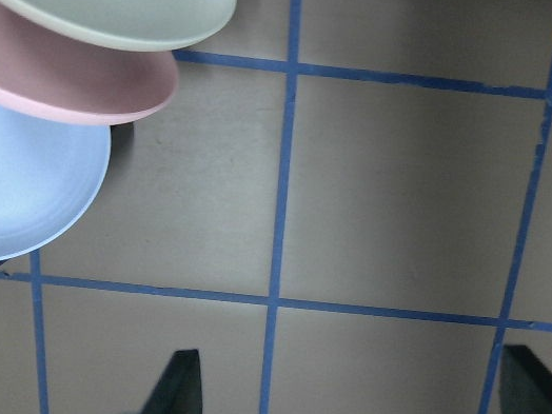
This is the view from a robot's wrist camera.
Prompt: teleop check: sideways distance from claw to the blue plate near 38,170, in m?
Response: About 0.258 metres left.

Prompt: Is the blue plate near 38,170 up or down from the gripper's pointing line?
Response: Go up.

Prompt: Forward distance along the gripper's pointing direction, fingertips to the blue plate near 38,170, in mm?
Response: About 281 millimetres, forward only.

